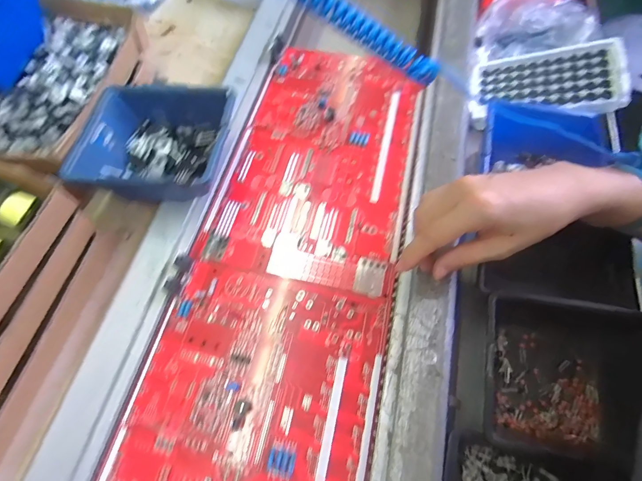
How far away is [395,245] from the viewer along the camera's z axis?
1.089 feet

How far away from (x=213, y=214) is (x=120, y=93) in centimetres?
15.5

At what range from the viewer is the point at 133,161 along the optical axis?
35.4cm

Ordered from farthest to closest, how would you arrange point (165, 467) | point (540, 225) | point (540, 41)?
point (540, 41)
point (165, 467)
point (540, 225)

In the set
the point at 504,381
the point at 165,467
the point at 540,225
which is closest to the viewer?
the point at 540,225

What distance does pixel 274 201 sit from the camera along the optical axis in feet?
1.174

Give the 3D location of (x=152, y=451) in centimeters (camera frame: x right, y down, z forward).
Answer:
(-13.1, 16.4, 26.4)

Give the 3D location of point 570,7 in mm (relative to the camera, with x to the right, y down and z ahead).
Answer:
(327, -305, 445)

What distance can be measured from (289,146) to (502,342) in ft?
0.982

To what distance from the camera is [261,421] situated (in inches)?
10.64

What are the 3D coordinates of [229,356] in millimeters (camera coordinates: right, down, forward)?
(-79, 100, 294)

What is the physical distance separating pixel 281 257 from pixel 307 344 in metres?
0.086

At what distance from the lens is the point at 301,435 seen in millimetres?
267

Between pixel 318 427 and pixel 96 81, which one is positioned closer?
pixel 318 427

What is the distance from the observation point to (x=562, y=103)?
392mm

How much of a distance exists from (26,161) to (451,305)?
39.0 cm

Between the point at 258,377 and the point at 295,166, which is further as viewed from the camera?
the point at 295,166

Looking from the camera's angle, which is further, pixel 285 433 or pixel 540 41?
pixel 540 41

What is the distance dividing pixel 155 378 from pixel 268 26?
0.477m

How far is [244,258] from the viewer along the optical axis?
0.331 metres

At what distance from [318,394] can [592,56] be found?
48.4cm

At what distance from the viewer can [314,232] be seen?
340 millimetres

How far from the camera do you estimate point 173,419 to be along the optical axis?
0.900 feet
